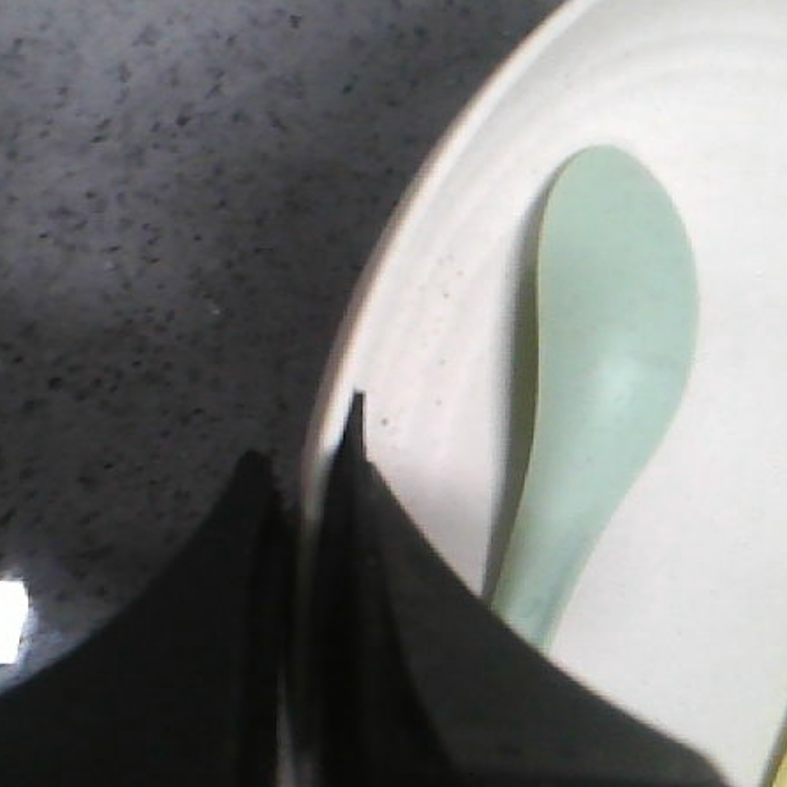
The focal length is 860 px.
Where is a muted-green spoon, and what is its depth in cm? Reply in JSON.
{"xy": [618, 294], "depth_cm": 18.2}
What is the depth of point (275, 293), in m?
0.200
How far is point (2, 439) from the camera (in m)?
0.169
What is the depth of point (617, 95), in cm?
17.1
